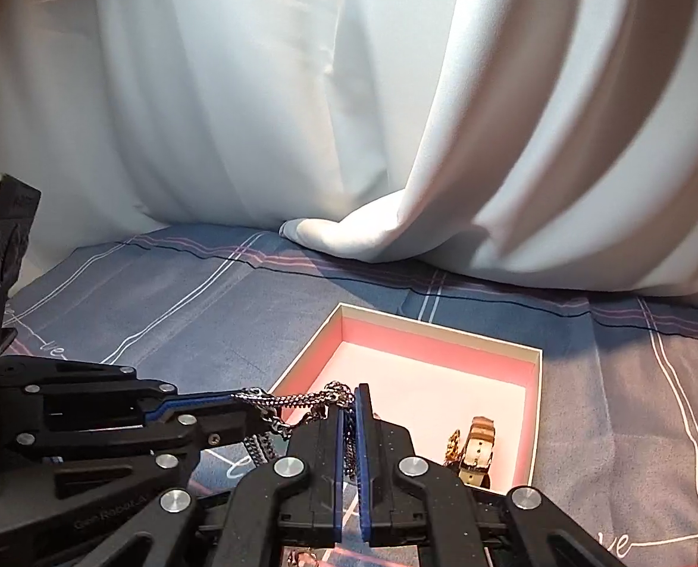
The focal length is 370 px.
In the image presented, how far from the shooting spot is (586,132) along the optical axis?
25.5 centimetres

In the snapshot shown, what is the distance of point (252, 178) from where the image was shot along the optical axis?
53.0cm

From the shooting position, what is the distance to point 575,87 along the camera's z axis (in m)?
0.222

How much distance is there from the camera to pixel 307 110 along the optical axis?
1.451 ft

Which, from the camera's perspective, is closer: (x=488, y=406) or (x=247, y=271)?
(x=488, y=406)

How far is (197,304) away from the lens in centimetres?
45.9

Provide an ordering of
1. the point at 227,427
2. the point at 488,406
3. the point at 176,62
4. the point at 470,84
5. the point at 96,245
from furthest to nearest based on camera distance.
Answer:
the point at 96,245
the point at 176,62
the point at 488,406
the point at 470,84
the point at 227,427

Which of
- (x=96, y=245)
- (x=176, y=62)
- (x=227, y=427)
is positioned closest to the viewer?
(x=227, y=427)

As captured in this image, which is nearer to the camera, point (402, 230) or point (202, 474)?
point (202, 474)

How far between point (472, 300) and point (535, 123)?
231 mm

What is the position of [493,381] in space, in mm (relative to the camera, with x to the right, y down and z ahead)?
(140, 93, 326)

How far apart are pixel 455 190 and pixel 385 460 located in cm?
28.7

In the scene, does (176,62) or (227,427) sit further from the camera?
(176,62)

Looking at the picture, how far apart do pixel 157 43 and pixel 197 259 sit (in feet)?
1.153

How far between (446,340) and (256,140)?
14.18 inches

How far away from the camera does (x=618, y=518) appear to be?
0.176 meters

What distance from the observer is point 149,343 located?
1.273ft

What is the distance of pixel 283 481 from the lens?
72 mm

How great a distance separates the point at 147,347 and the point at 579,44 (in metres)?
0.526

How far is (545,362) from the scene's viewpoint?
0.336m

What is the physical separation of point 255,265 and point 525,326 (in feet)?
1.267

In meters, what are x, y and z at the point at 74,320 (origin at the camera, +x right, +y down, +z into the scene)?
(-0.409, 0.050, 0.432)

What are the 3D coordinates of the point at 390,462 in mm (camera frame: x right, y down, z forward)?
(11, 45, 84)
